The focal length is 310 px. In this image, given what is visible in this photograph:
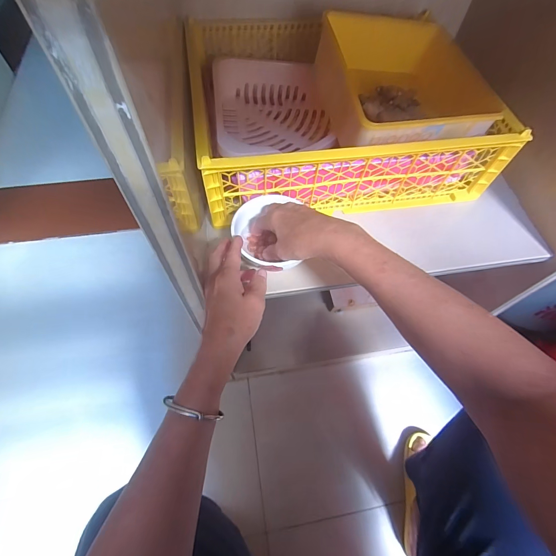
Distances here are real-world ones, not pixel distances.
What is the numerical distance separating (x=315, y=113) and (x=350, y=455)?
2.393ft

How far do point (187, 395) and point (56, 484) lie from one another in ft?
2.223

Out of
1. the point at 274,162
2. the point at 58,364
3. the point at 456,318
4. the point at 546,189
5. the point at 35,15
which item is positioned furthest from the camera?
the point at 58,364

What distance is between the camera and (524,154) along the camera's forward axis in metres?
0.593

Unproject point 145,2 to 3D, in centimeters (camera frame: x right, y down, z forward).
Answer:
(-20.6, -42.8, 49.4)

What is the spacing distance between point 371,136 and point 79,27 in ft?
1.229

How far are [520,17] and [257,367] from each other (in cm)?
85.8

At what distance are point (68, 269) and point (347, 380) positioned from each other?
31.10 inches

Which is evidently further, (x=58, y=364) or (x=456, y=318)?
(x=58, y=364)

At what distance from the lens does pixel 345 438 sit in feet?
2.296

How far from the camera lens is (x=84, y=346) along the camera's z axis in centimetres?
79.7

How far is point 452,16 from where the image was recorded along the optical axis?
619 mm

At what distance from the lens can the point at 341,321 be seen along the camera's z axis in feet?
2.518

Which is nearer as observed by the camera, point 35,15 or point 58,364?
point 35,15

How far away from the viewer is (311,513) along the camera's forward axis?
25.00 inches

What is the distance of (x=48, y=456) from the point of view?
69.9 centimetres

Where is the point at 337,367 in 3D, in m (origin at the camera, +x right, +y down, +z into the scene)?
(0.147, 0.223, 0.760)

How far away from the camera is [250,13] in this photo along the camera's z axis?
0.553 metres

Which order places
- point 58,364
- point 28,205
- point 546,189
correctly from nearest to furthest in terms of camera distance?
point 546,189
point 58,364
point 28,205

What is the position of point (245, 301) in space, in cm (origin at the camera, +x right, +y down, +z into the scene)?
(-3.3, 2.4, 31.3)

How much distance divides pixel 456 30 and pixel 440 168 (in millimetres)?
390

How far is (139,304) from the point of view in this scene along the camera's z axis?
33.43 inches

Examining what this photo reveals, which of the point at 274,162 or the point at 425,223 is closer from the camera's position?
the point at 274,162
